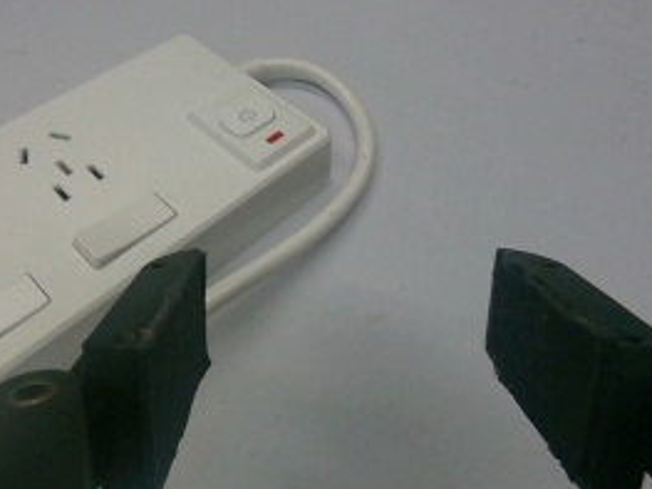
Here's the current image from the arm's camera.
**What distance is the spot at <618, 100> from the camera at?**
~246mm

**Distance of the spot at <576, 120> from the lens?**
~237mm

**Which object has the greater depth, the spot at <189, 477> or the spot at <18, 53>?**
the spot at <18, 53>

**Say the depth of the spot at <80, 35>.**
~258mm

